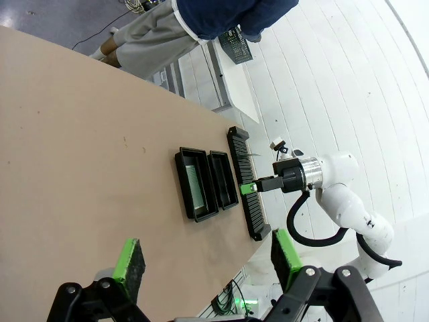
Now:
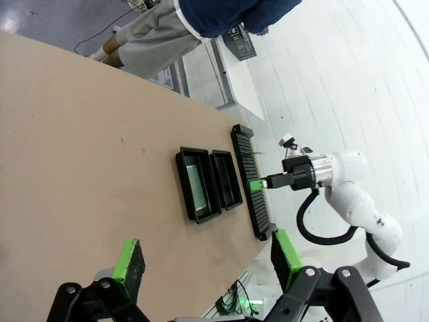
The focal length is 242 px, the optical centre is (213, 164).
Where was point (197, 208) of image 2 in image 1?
[195, 207]
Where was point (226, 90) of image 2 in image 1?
[222, 92]
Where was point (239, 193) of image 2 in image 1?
[235, 193]
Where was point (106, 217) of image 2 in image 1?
[108, 214]
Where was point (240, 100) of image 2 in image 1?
[236, 103]
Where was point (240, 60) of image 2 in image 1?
[237, 63]
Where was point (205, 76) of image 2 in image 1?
[200, 78]
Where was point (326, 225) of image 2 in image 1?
[318, 226]
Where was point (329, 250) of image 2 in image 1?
[320, 251]
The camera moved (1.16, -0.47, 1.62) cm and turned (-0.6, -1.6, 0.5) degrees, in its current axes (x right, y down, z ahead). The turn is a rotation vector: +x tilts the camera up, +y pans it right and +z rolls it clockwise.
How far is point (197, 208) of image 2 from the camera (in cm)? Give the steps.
In image 1: (195, 207)
Lens distortion: small
Corrected for the turn = (195, 207) rotated by (0.6, 1.6, -0.5) degrees = (202, 204)
Parallax in x = 202 - 197 = 5 px, too small to triangulate
Depth ~ 61.0 cm
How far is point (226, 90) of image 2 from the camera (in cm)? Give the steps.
In image 1: (222, 92)
Lens distortion: small
Corrected for the turn = (222, 92) rotated by (0.6, 1.6, -0.5) degrees = (228, 89)
Parallax in x = 228 - 226 = 2 px, too small to triangulate
Depth ~ 126.7 cm
